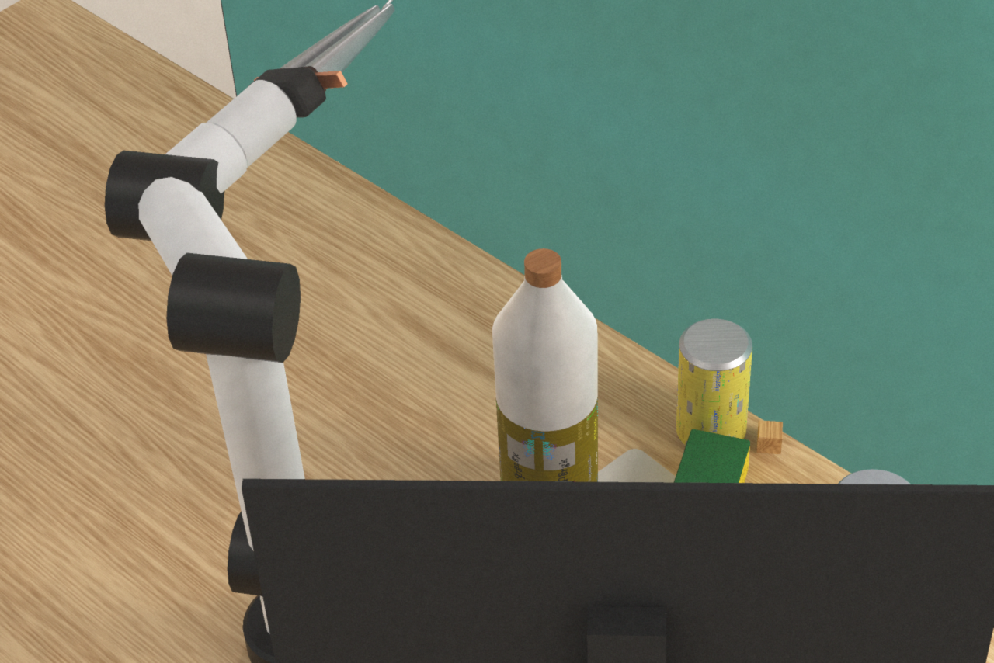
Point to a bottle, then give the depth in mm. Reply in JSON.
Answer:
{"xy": [546, 379], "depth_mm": 1657}

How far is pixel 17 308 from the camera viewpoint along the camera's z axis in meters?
2.060

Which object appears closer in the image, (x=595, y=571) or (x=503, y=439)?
(x=595, y=571)

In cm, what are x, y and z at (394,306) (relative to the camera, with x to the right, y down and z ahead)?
(-10.5, -2.6, 204.1)

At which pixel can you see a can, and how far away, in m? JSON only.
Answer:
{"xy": [714, 379], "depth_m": 1.805}

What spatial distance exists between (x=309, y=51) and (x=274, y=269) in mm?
391

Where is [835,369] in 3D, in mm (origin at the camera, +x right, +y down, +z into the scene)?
(376, 43, 2231)

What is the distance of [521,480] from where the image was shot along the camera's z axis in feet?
5.768

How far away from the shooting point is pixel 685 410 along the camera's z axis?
1854 mm

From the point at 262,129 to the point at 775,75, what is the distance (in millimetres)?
604

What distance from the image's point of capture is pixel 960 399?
6.921 ft

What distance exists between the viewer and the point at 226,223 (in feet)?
7.025

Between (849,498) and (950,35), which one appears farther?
(950,35)

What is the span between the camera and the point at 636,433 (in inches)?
75.01

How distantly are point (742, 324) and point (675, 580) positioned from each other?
3.098ft

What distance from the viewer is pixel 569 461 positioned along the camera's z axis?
1735 mm

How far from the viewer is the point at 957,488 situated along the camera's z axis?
131.7 cm

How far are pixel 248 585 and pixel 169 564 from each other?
0.649 feet
